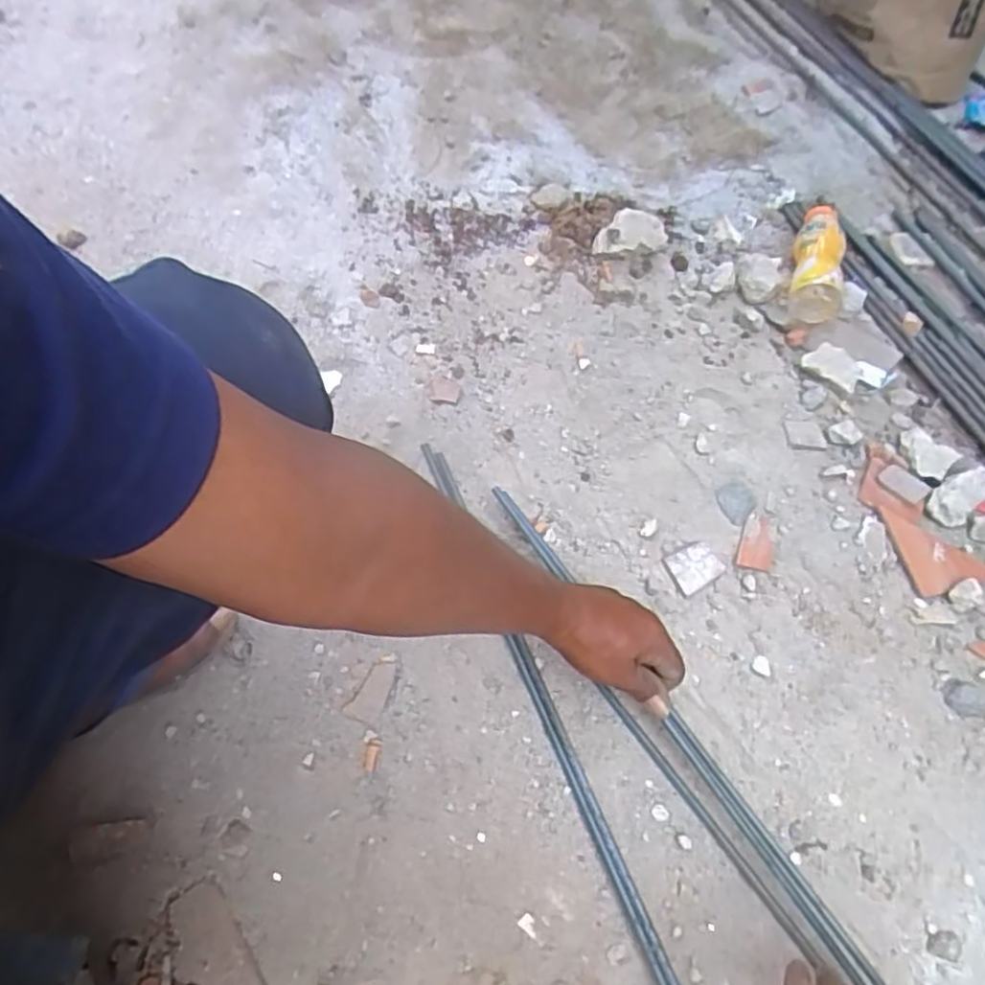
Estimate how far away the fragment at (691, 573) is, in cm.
70.1
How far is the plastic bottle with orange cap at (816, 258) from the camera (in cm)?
87.1
